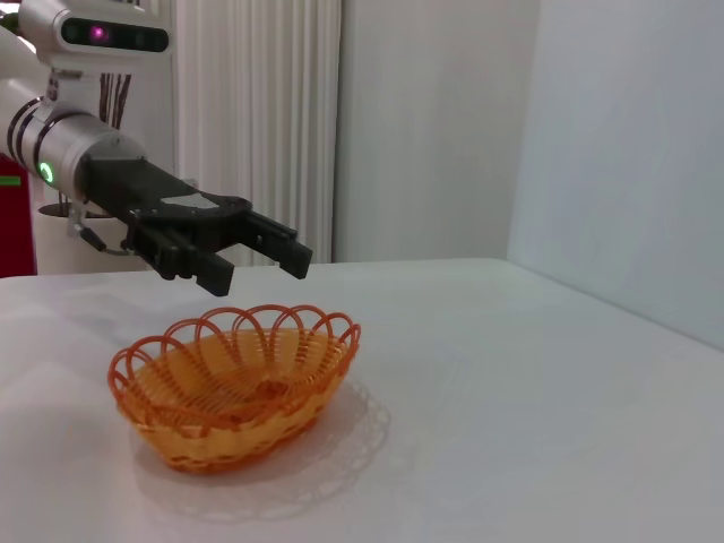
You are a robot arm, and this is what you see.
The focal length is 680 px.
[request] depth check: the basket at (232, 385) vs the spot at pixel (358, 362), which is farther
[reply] the spot at pixel (358, 362)
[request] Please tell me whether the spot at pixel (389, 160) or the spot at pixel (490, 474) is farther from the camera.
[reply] The spot at pixel (389, 160), I'd say.
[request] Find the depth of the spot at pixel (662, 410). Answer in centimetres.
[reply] I'd say 49.4cm.
